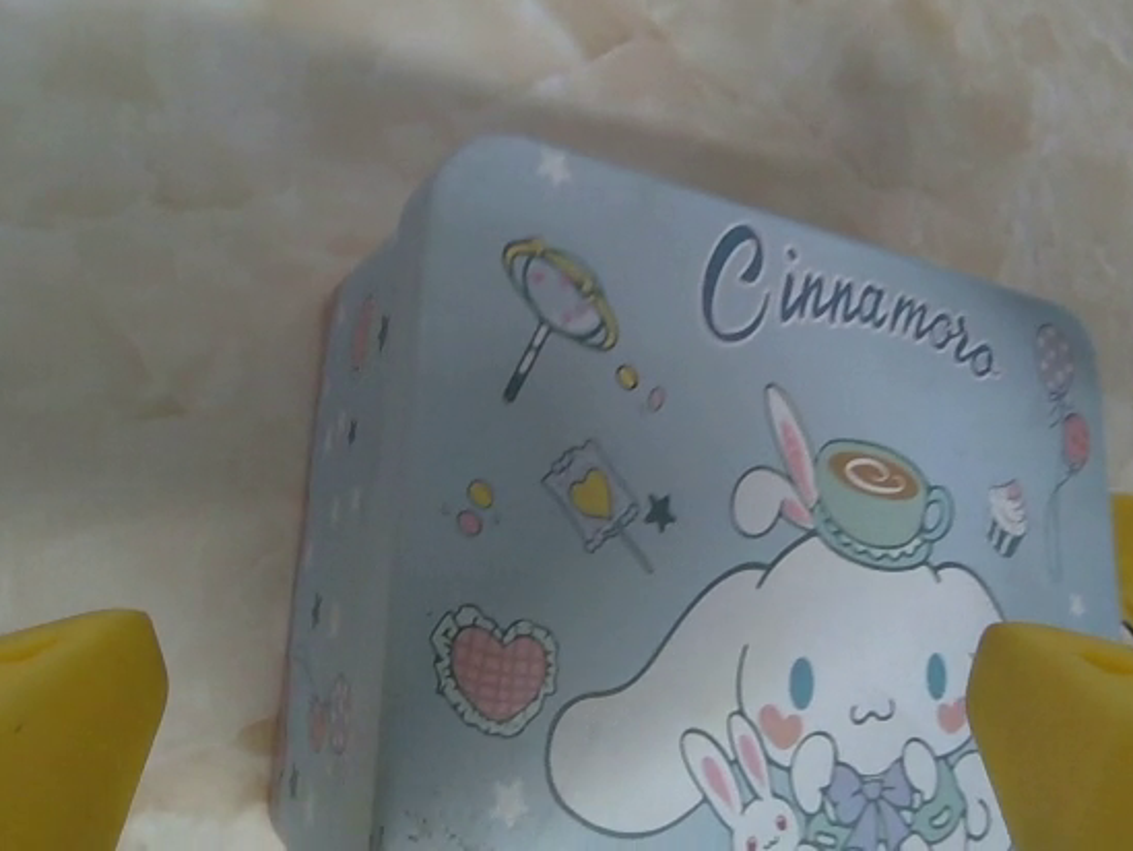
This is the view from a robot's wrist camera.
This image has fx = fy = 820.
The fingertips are 9.5cm off the tabletop.
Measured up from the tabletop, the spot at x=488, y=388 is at 7.6cm.
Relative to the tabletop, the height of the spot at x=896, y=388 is 7.6cm.
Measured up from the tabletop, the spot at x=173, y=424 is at 0.0cm.
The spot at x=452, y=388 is 7.6cm above the tabletop.
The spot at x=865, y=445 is 7.5cm above the tabletop.
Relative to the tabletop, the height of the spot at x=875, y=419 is 7.5cm.
